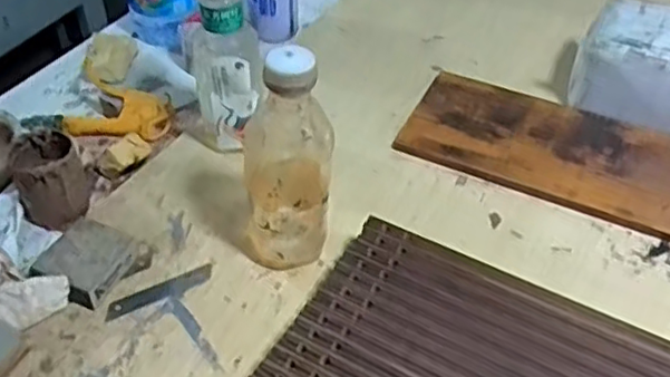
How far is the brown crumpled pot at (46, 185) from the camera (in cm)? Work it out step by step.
Endpoints: (50, 128), (50, 229)
Actual size ≈ 9.9 cm
Size in the image = 229 − 128 = 101 px
Focal length ≈ 720 px
Distance from the camera = focal length × actual size ÷ size in the image = 720 × 9.9 ÷ 101 = 70.6 cm
